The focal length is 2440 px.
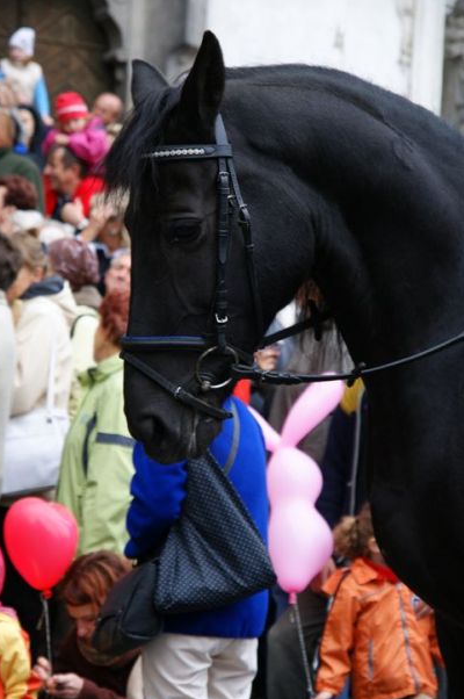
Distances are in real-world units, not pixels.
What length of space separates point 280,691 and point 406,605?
95 cm

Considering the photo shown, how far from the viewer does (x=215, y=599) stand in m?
8.69

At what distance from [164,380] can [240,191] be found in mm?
543

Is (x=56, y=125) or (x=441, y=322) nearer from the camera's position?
(x=441, y=322)

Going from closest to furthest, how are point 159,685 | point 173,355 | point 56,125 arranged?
point 173,355
point 159,685
point 56,125

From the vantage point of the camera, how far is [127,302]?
11.1m

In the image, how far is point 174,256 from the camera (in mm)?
6459

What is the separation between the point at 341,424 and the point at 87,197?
18.1 feet

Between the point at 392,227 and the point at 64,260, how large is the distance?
24.4 feet

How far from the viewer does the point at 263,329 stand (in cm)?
660

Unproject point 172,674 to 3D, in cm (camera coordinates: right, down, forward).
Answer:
(-22, 117, 884)

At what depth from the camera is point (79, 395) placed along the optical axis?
12774 millimetres

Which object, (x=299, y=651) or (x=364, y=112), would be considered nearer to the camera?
(x=364, y=112)

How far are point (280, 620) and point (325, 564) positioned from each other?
0.47 meters

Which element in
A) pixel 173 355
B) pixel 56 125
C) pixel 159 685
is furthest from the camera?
pixel 56 125

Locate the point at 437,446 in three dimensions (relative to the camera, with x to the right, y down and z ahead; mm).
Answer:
(550, 259, 6524)

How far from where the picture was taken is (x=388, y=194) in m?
6.63

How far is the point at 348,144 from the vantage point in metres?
6.61

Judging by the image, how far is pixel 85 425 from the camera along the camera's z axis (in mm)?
11106

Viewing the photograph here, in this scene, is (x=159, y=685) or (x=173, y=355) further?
(x=159, y=685)

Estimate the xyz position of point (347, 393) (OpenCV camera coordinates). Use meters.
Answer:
(0.52, 0.19, 10.92)

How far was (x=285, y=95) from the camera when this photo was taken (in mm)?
6654

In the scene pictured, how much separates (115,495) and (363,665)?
135 centimetres
